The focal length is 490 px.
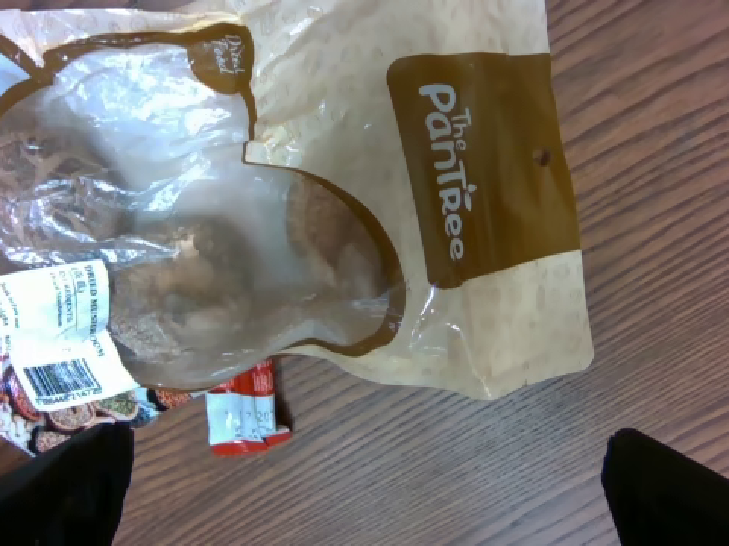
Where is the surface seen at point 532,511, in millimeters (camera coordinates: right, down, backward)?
(81, 116, -236)

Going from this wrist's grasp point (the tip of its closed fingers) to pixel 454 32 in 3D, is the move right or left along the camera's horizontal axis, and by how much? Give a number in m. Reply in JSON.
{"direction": "right", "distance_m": 0.025}

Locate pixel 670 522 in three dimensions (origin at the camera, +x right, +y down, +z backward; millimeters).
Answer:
(48, 39, -75)

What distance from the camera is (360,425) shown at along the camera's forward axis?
0.217m

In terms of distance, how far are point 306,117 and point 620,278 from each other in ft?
0.465

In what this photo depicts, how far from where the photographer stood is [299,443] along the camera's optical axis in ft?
0.718

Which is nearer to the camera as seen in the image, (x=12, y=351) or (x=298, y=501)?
(x=12, y=351)

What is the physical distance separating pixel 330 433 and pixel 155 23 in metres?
0.170

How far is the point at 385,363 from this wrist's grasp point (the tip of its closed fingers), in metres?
0.072

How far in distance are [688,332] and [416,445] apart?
0.419 ft

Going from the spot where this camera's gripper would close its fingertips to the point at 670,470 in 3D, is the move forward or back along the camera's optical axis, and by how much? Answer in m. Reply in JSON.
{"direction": "back", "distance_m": 0.021}

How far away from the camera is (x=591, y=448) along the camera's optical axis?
22.6 centimetres

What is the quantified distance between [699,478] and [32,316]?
0.179m

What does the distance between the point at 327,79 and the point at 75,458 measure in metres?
0.114

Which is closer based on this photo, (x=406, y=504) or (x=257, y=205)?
(x=257, y=205)

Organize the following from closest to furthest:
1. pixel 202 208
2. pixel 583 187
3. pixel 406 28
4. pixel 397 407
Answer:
pixel 406 28
pixel 202 208
pixel 583 187
pixel 397 407

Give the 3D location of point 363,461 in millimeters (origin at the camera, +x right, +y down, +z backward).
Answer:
(0, 86, -223)

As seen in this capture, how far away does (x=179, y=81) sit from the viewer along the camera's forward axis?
0.505 ft

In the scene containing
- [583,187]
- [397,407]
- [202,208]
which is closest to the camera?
[202,208]

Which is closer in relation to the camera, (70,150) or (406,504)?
(70,150)

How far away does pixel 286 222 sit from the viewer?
157 millimetres

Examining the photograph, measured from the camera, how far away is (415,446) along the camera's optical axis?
0.728 ft

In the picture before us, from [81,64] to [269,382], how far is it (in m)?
0.127

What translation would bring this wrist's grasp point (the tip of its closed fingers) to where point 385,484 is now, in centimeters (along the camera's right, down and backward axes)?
(0.9, 6.4, -13.3)

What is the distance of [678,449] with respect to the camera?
0.228 m

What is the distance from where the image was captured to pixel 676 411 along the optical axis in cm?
22.1

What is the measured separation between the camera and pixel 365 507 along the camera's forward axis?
23.2 centimetres
